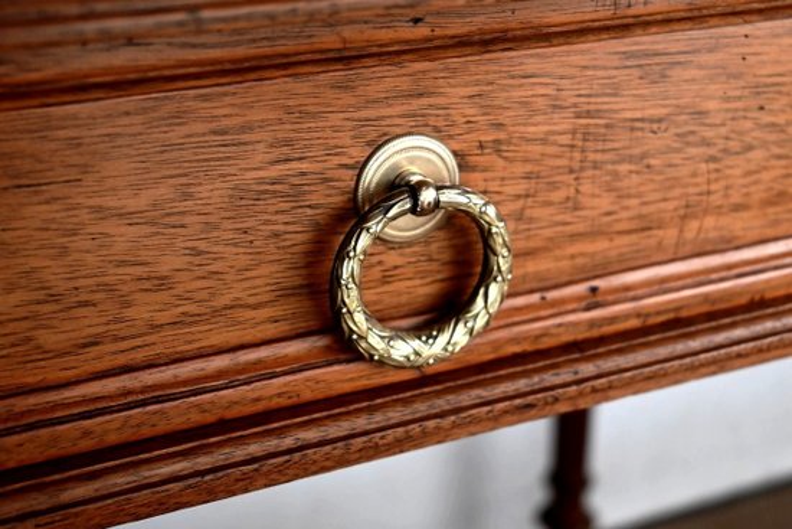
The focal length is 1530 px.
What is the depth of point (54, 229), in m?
0.399
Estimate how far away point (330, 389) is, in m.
0.451
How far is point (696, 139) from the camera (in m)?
0.462
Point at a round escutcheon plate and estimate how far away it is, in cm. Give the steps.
Pixel: (401, 165)
Endpoints: (380, 235), (426, 136)
Size in the image = √((426 − 380)² + (235 − 136)²) = 109 px
Real size ≈ 3.1 cm
Depth = focal length × real size ÷ size in the image = 1530 × 3.1 ÷ 109 = 43.5 cm
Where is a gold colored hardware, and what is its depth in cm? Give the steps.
Pixel: (457, 325)
Endpoints: (367, 356), (471, 192)
Size in the image = √((471 − 367)² + (356 − 192)²) = 194 px
Real size ≈ 5.5 cm
Depth = focal length × real size ÷ size in the image = 1530 × 5.5 ÷ 194 = 43.4 cm
